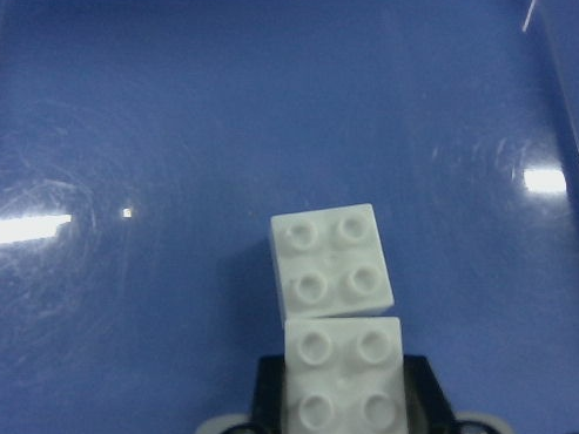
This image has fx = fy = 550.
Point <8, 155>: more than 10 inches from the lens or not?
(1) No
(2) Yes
1
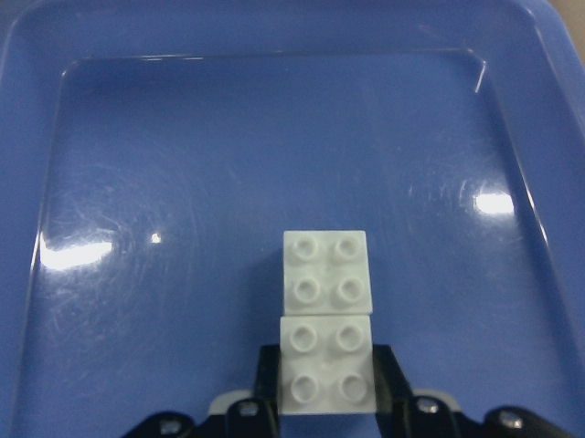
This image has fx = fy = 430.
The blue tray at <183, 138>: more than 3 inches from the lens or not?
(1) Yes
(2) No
1
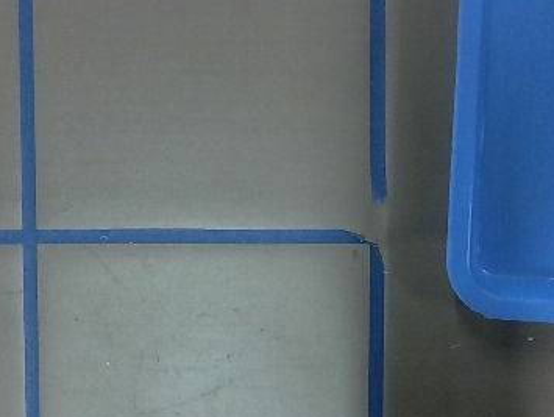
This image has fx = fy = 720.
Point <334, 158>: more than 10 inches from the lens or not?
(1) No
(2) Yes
2
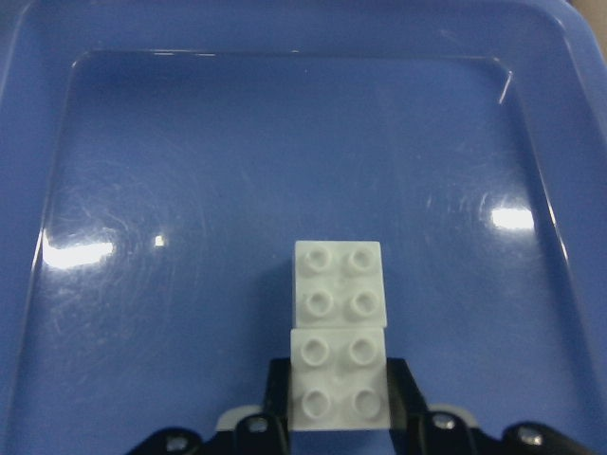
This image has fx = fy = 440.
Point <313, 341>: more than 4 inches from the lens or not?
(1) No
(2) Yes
2
